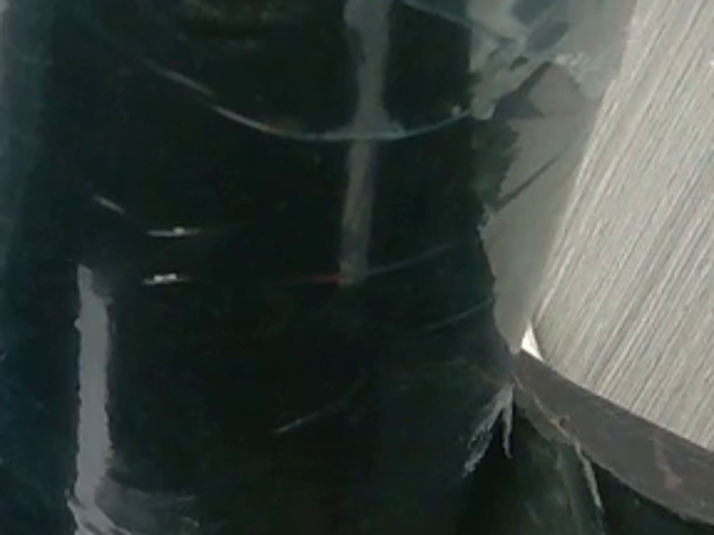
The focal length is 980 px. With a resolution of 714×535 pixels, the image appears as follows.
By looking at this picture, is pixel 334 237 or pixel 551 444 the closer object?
pixel 334 237

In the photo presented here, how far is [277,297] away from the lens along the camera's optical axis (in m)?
0.074

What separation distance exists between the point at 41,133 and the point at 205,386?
0.025 meters

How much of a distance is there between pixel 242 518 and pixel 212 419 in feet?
0.045

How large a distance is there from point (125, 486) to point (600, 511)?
0.040 meters

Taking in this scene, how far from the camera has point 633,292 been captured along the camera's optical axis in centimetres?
36.9

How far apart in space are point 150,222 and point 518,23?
0.029 m

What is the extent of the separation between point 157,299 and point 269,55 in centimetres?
2.2

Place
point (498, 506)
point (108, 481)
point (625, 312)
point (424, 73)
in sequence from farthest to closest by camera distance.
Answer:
1. point (625, 312)
2. point (498, 506)
3. point (108, 481)
4. point (424, 73)

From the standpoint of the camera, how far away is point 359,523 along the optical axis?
0.314ft

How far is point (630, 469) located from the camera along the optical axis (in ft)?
0.285

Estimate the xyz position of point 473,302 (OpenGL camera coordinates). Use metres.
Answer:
(0.010, -0.003, -0.084)

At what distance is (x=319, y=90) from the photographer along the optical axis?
0.210 feet

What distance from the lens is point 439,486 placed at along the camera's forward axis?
0.100m

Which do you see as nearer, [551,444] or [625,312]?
[551,444]

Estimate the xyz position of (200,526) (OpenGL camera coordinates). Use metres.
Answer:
(-0.015, -0.024, -0.090)

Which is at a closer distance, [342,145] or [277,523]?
[342,145]

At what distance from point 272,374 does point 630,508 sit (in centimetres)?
2.9

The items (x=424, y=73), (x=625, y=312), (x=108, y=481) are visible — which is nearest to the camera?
(x=424, y=73)

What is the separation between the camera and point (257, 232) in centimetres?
7.0

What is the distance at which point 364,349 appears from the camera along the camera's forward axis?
3.17 inches

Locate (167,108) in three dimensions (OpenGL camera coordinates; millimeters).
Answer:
(-13, 11, -63)

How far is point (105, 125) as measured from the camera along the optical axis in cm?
6.5
